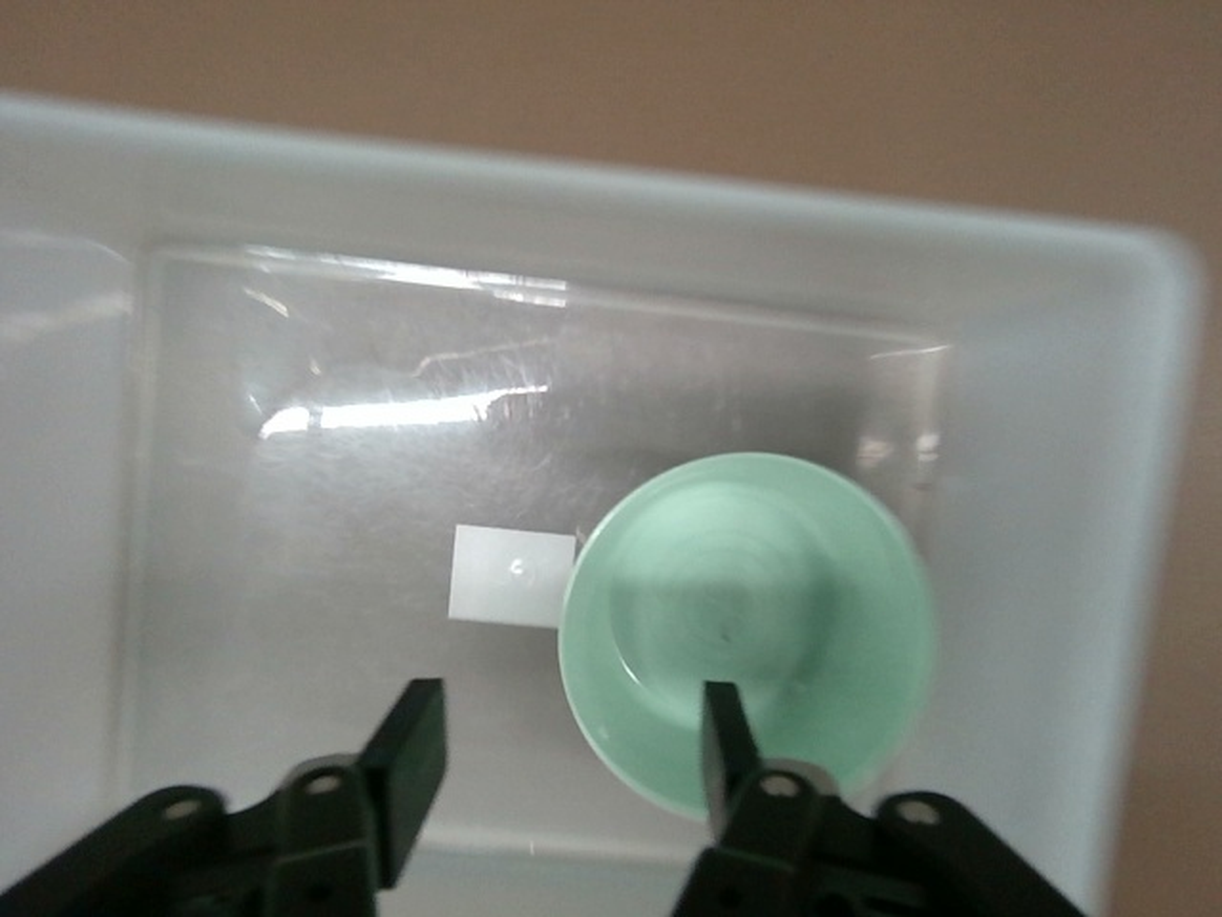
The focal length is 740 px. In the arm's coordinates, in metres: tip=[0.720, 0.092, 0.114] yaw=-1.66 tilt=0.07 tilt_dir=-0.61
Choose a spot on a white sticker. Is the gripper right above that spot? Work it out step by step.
White sticker: at (510, 574)
Spot straight below the gripper: (578, 645)
Gap right in the picture ≈ -0.026 m
Gap up in the picture ≈ 0.020 m
Picture right, in the arm's axes = (cos(yaw), sin(yaw)) = (cos(-1.66), sin(-1.66)) = (-0.089, -0.996)
Picture up, in the arm's axes = (-sin(yaw), cos(yaw)) = (0.996, -0.089)
Move = gap right × picture right + gap up × picture up = -0.026 × (-0.089, -0.996) + 0.020 × (0.996, -0.089) = (0.022, 0.024) m
Goal = tip + move = (0.720, 0.092) + (0.022, 0.024) = (0.742, 0.116) m
Length of the move = √(0.022² + 0.024²) = 0.033 m
Lined up (within 0.02 m)? 0.033 ≥ 0.02, so no
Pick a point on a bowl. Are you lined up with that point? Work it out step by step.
Bowl: at (751, 631)
Spot straight below the gripper: (578, 645)
Gap right in the picture ≈ 0.065 m
Gap up in the picture ≈ -0.005 m
Picture right, in the arm's axes = (cos(yaw), sin(yaw)) = (cos(-1.66), sin(-1.66)) = (-0.089, -0.996)
Picture up, in the arm's axes = (-sin(yaw), cos(yaw)) = (0.996, -0.089)
Move = gap right × picture right + gap up × picture up = 0.065 × (-0.089, -0.996) + (-0.005) × (0.996, -0.089) = (-0.011, -0.064) m
Goal = tip + move = (0.720, 0.092) + (-0.011, -0.064) = (0.709, 0.028) m
Length of the move = √((-0.011)² + (-0.064)²) = 0.065 m
Lined up (within 0.02 m)? 0.065 ≥ 0.02, so no
